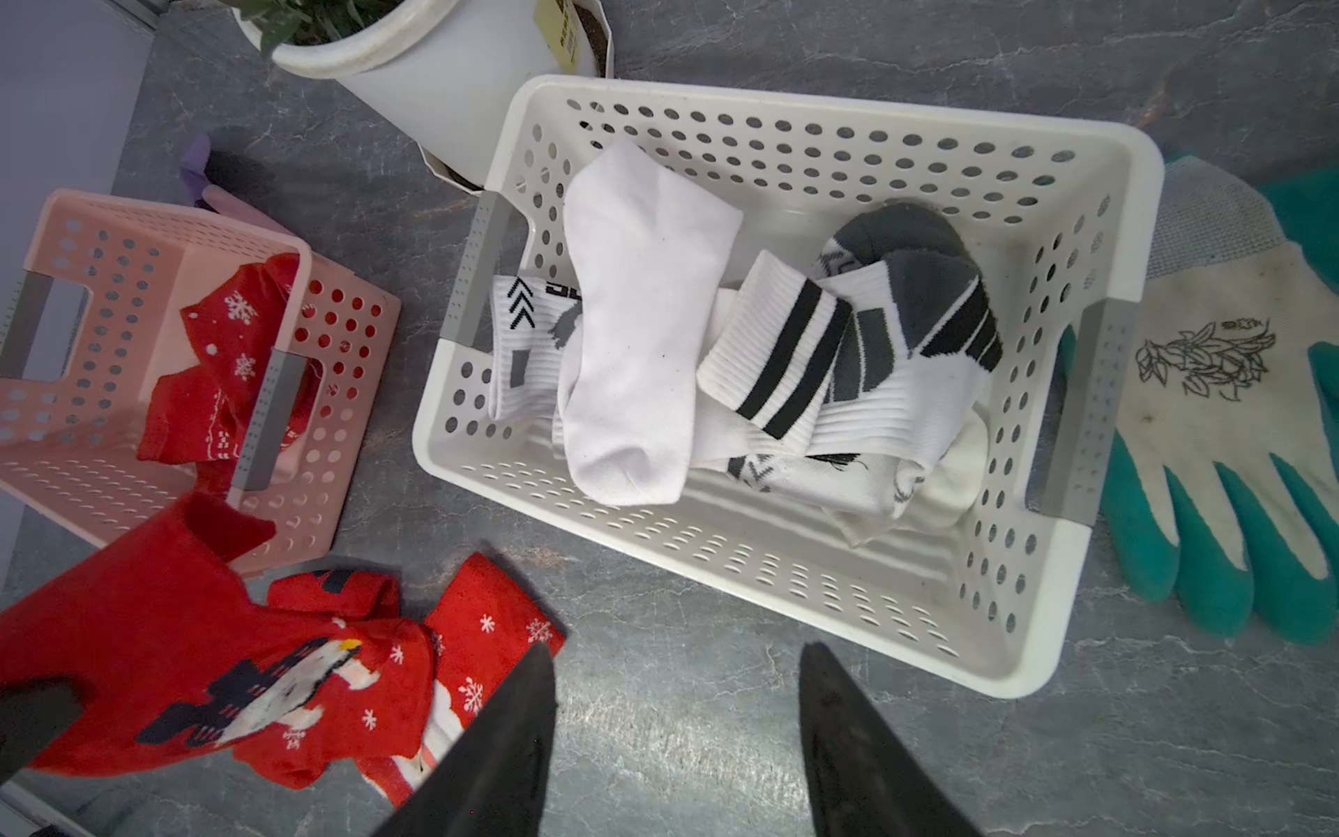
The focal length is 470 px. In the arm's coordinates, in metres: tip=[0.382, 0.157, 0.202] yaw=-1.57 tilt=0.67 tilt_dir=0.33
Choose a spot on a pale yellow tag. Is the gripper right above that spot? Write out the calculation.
Pale yellow tag: at (565, 47)
Going straight down, the gripper lands at: (739, 579)
Offset right in the picture ≈ -0.102 m
Offset up in the picture ≈ 0.281 m
Picture right, in the arm's axes = (cos(yaw), sin(yaw)) = (cos(-1.57), sin(-1.57)) = (0.001, -1.000)
Picture up, in the arm's axes = (-sin(yaw), cos(yaw)) = (1.000, 0.001)
Move = offset right * picture right + offset up * picture up = -0.102 * (0.001, -1.000) + 0.281 * (1.000, 0.001) = (0.281, 0.102) m
New position = tip + move = (0.382, 0.157) + (0.281, 0.102) = (0.663, 0.259) m
Length of the move = sqrt(0.281^2 + 0.102^2) = 0.299 m
Lined up (within 0.02 m)? 0.299 >= 0.02, so no
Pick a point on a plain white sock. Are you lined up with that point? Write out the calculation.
Plain white sock: at (648, 231)
Going straight down, the gripper lands at: (739, 579)
Offset right in the picture ≈ -0.044 m
Offset up in the picture ≈ 0.156 m
Picture right, in the arm's axes = (cos(yaw), sin(yaw)) = (cos(-1.57), sin(-1.57)) = (0.001, -1.000)
Picture up, in the arm's axes = (-sin(yaw), cos(yaw)) = (1.000, 0.001)
Move = offset right * picture right + offset up * picture up = -0.044 * (0.001, -1.000) + 0.156 * (1.000, 0.001) = (0.156, 0.044) m
New position = tip + move = (0.382, 0.157) + (0.156, 0.044) = (0.538, 0.201) m
Length of the move = sqrt(0.156^2 + 0.044^2) = 0.162 m
Lined up (within 0.02 m)? 0.162 >= 0.02, so no
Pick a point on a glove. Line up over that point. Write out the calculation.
Glove: at (1220, 498)
Going straight down, the gripper lands at: (739, 579)
Offset right in the picture ≈ 0.203 m
Offset up in the picture ≈ 0.032 m
Picture right, in the arm's axes = (cos(yaw), sin(yaw)) = (cos(-1.57), sin(-1.57)) = (0.001, -1.000)
Picture up, in the arm's axes = (-sin(yaw), cos(yaw)) = (1.000, 0.001)
Move = offset right * picture right + offset up * picture up = 0.203 * (0.001, -1.000) + 0.032 * (1.000, 0.001) = (0.032, -0.203) m
New position = tip + move = (0.382, 0.157) + (0.032, -0.203) = (0.414, -0.046) m
Length of the move = sqrt(0.032^2 + (-0.203)^2) = 0.206 m
Lined up before moving (within 0.02 m)? 0.206 >= 0.02, so no
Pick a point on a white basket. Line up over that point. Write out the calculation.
White basket: at (959, 600)
Going straight down, the gripper lands at: (739, 579)
Offset right in the picture ≈ 0.098 m
Offset up in the picture ≈ -0.013 m
Picture right, in the arm's axes = (cos(yaw), sin(yaw)) = (cos(-1.57), sin(-1.57)) = (0.001, -1.000)
Picture up, in the arm's axes = (-sin(yaw), cos(yaw)) = (1.000, 0.001)
Move = offset right * picture right + offset up * picture up = 0.098 * (0.001, -1.000) + (-0.013) * (1.000, 0.001) = (-0.013, -0.098) m
New position = tip + move = (0.382, 0.157) + (-0.013, -0.098) = (0.369, 0.059) m
Length of the move = sqrt((-0.013)^2 + (-0.098)^2) = 0.099 m
Lined up before moving (within 0.02 m)? 0.099 >= 0.02, so no
